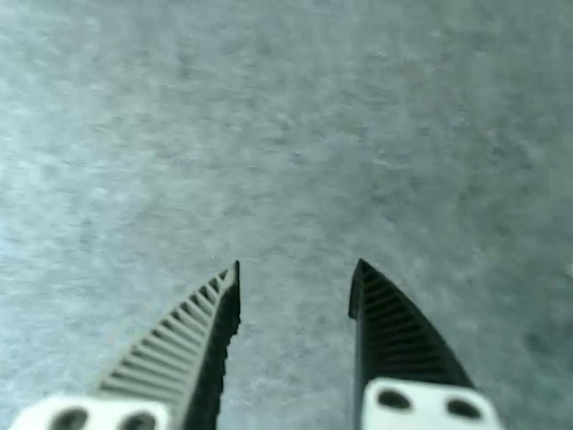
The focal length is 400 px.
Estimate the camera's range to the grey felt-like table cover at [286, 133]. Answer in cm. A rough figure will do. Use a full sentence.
The grey felt-like table cover at [286, 133] sits 23 cm from the camera.

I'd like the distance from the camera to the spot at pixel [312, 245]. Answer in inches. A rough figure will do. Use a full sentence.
The spot at pixel [312, 245] appears at a camera distance of 9 in.

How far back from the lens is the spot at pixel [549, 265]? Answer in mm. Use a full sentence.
The distance from the camera to the spot at pixel [549, 265] is 207 mm.

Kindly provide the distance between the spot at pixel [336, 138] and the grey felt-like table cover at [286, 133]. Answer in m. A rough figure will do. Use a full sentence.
The estimated distance from the grey felt-like table cover at [286, 133] to the spot at pixel [336, 138] is 0.03 m.

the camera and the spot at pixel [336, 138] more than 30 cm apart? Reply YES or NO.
NO

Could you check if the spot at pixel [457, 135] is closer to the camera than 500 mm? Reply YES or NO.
YES

